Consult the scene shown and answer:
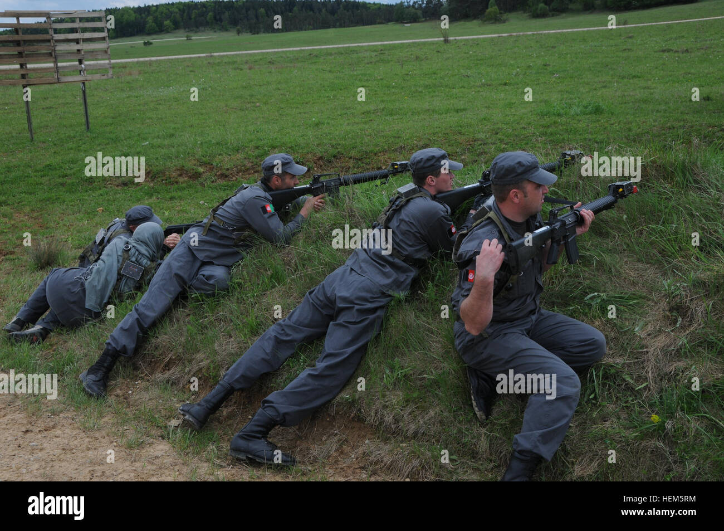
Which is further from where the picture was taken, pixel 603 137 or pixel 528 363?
pixel 603 137

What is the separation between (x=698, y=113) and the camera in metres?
10.7

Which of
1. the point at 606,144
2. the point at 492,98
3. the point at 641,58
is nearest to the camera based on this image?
the point at 606,144

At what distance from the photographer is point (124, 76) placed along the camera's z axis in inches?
938

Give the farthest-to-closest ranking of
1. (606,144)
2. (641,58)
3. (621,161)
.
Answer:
(641,58)
(606,144)
(621,161)

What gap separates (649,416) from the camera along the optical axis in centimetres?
422

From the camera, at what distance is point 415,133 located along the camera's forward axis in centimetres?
1187

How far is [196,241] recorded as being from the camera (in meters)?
6.72

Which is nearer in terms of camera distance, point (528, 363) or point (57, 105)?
point (528, 363)

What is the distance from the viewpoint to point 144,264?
22.9ft

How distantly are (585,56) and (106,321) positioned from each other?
624 inches

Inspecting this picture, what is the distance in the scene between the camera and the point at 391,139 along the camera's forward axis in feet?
39.1

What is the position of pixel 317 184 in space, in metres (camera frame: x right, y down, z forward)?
(-0.46, -0.83, 6.86)

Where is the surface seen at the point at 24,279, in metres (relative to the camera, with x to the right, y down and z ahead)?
(-4.35, 0.18, 8.59)

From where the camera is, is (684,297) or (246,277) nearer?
(684,297)

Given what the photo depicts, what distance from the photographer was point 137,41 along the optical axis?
56.2 metres

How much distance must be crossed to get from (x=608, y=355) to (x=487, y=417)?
939 mm

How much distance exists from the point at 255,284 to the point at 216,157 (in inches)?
245

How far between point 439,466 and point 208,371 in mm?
2469

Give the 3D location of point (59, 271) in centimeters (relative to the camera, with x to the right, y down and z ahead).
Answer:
(-317, 6, 699)

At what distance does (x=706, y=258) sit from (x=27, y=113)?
13.7m

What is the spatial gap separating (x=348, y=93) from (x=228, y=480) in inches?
540

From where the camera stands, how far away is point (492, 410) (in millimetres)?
4578
